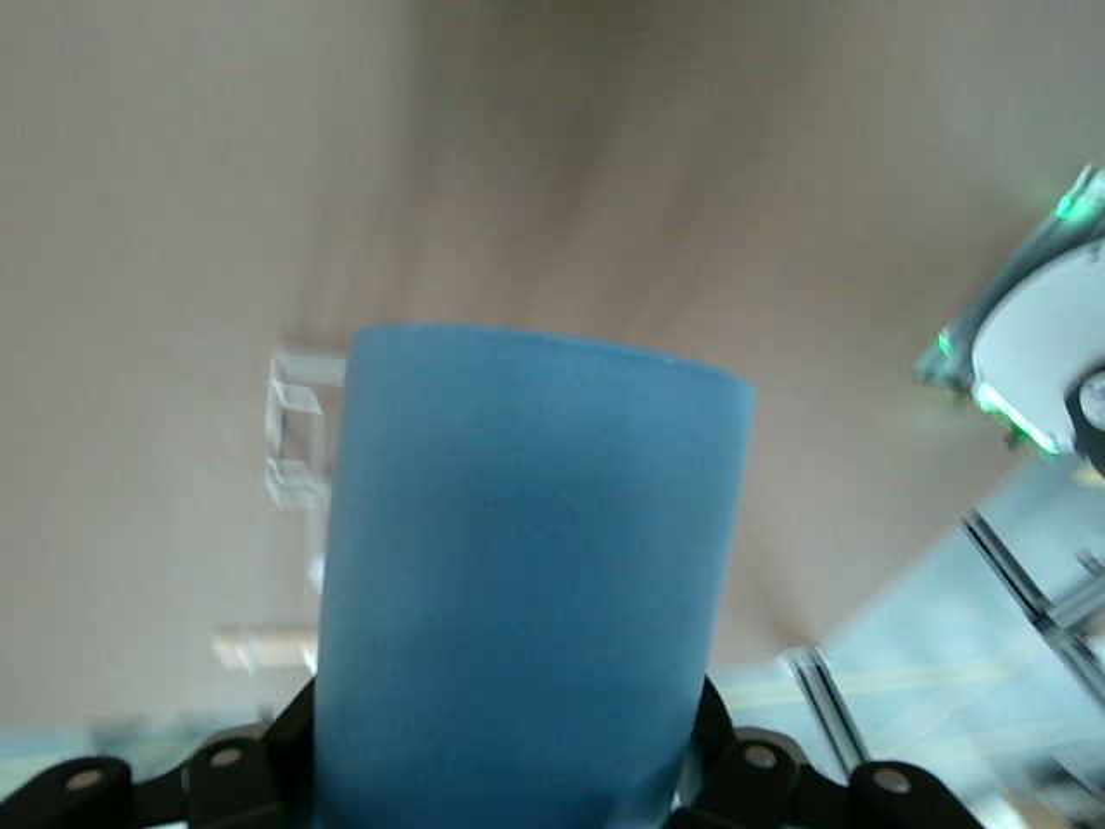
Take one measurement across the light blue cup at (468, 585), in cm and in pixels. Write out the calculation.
Actual span ≈ 6.5 cm
Endpoints: (327, 569), (715, 614)
Span in the image = √((715 - 327)² + (614 - 569)²) = 391 px
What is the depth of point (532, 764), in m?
0.097
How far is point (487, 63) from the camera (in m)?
0.326
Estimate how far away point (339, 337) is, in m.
0.420
